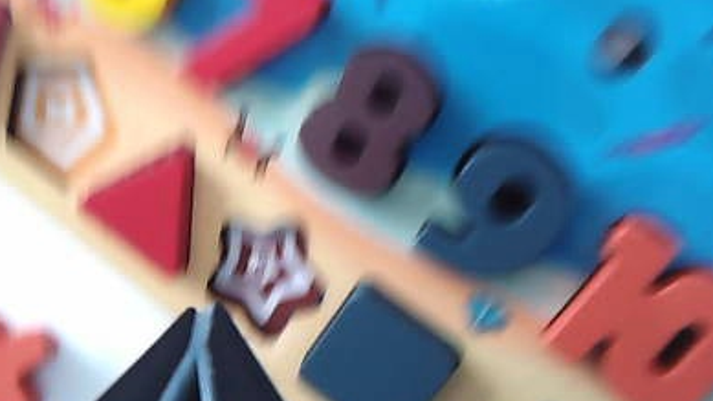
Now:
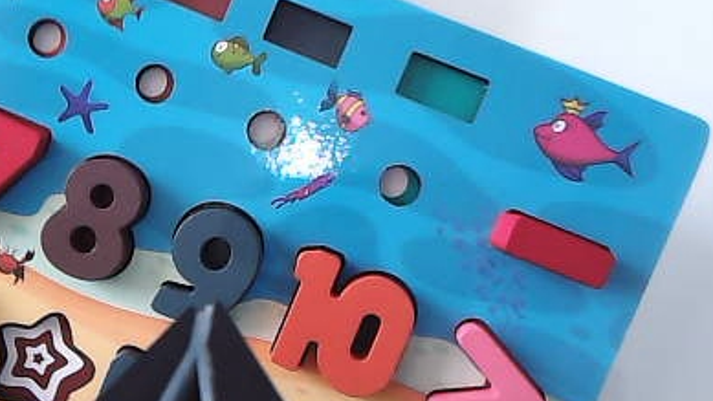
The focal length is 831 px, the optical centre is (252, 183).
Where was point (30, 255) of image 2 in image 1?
[279, 148]
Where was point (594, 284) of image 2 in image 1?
out of view
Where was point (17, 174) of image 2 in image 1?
[283, 46]
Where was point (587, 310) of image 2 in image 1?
out of view
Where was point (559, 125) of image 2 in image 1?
out of view
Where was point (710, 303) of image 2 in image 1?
out of view
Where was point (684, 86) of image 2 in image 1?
out of view
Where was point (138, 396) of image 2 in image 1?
on the gripper
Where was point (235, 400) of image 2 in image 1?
on the gripper
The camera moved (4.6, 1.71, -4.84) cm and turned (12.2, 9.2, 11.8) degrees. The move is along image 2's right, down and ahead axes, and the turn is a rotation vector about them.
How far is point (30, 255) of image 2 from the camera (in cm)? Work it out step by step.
Match in image 1: (279, 148)
Lens distortion: small
With the camera's turn undone = (279, 148) rotated by (-12.2, -9.2, -11.8) degrees = (155, 335)
Disparity in x = 155 - 30 = 125 px
Pixels from centre = 155 - 252 = -97 px
Depth = (focal length * move right - pixels from centre * move ahead) / disparity = (831 * 4.6 - (-97) * (-4.84)) / 125 = (3822.6 - 469.48) / 125 = 3353.12 / 125 = 26.8 cm
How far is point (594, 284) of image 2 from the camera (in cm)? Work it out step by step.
Match in image 1: out of view, so can't triangulate
Estimated depth ~ 24.5 cm
